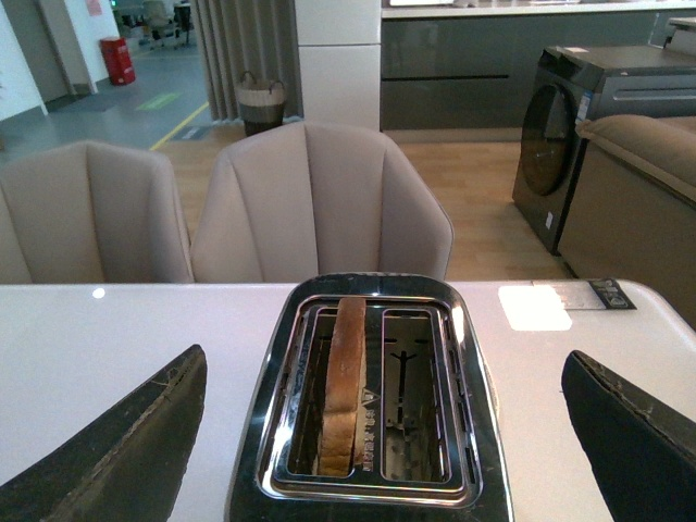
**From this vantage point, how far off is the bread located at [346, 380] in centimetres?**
From the viewpoint of this photo, the bread located at [346, 380] is 24.1cm away.

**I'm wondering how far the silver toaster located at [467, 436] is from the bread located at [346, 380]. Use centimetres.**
The distance of the bread located at [346, 380] from the silver toaster located at [467, 436] is about 8.1cm.

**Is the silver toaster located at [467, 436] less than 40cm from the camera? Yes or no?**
yes

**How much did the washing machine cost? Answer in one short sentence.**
I can't tell its price from the photo.

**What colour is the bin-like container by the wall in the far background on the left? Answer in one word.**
Red

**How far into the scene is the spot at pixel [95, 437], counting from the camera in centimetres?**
From the viewpoint of this photo, the spot at pixel [95, 437] is 7.0cm away.

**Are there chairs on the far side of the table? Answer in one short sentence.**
Yes, there are chairs on the far side of the table.

